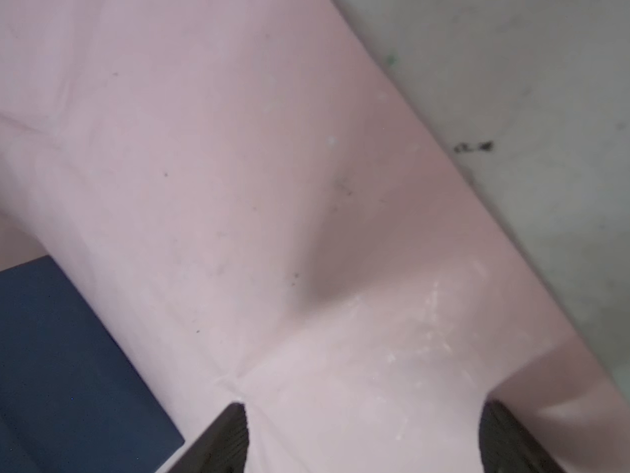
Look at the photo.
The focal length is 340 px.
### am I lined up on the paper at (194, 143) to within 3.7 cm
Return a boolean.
False

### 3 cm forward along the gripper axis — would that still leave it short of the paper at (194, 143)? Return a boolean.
True

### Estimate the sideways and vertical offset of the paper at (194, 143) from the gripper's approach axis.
Left 5.6 cm, up 6.0 cm

